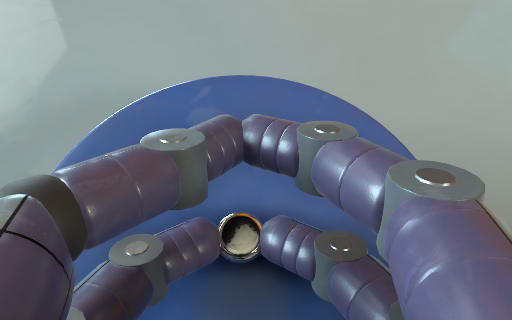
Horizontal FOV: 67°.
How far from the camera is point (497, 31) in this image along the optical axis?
37.8 cm

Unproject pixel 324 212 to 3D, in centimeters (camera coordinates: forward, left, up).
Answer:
(17.8, -3.2, -2.4)

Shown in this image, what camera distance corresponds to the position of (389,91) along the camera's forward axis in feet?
1.118

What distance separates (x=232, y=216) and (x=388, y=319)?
2.87 inches

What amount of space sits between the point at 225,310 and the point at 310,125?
8.4 centimetres

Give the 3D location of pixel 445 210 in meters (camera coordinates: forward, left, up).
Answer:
(0.074, -0.036, -0.010)

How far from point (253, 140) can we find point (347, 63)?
0.835 feet

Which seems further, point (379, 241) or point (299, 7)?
point (299, 7)

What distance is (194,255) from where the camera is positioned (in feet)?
0.477

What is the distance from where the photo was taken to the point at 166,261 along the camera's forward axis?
0.139 m

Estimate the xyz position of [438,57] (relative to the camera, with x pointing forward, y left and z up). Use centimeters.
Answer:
(36.1, -17.1, 9.6)

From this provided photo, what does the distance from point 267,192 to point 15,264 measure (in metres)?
0.128

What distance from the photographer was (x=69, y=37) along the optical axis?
36.5 cm

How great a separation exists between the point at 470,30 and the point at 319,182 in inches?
13.95

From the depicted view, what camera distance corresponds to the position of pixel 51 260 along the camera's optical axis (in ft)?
0.223

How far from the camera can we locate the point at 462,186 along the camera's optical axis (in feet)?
0.278

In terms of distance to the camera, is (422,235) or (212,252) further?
(212,252)

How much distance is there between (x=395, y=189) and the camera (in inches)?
3.41

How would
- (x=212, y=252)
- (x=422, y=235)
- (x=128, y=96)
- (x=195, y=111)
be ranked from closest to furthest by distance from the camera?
1. (x=422, y=235)
2. (x=212, y=252)
3. (x=195, y=111)
4. (x=128, y=96)

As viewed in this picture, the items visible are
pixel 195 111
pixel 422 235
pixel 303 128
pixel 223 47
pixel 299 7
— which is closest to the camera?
pixel 422 235

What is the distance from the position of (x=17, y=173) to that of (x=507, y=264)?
1.067ft

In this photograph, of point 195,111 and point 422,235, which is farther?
point 195,111

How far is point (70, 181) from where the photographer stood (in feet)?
0.293
